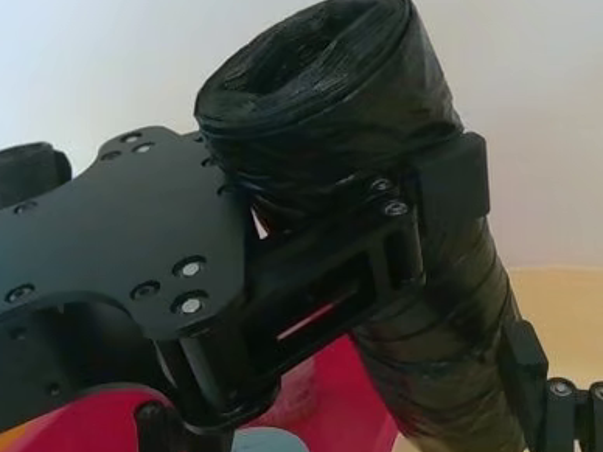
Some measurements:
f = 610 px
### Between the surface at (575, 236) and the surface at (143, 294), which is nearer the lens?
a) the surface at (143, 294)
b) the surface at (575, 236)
a

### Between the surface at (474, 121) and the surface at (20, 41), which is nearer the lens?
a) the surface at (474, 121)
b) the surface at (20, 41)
a

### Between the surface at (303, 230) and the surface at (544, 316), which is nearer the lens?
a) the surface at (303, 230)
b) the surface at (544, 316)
a

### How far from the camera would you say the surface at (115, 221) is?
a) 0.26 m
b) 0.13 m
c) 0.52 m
b

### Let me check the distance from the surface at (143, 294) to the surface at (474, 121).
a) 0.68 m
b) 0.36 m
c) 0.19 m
b

